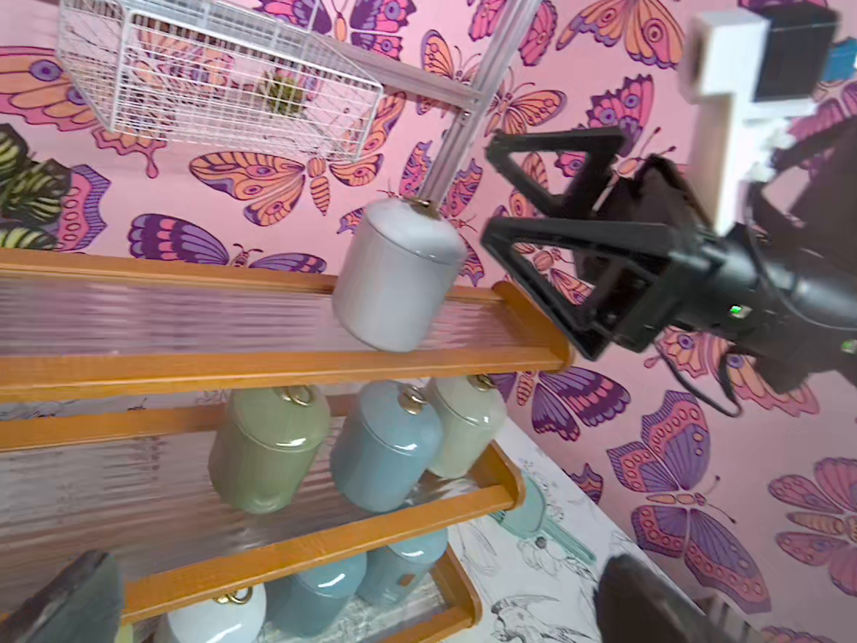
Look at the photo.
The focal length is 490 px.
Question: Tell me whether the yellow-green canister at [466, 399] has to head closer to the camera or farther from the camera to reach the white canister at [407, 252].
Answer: Closer.

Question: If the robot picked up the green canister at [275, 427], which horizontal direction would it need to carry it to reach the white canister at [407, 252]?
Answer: Right.

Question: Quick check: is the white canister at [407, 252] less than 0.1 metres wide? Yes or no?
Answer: Yes.

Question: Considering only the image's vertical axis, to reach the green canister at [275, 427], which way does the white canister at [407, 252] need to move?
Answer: Down.

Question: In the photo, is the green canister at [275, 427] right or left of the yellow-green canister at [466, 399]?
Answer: Left.

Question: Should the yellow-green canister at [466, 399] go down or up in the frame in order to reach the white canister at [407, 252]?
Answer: Up.

